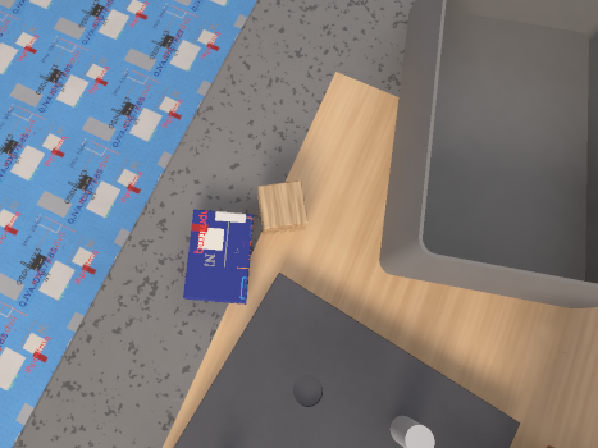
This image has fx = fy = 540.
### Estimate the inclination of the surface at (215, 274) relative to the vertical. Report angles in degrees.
90°

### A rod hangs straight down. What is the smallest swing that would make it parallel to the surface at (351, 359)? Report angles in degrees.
90°

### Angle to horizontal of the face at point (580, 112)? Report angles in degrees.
1°

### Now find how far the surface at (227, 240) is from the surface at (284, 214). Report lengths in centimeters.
3.9 cm

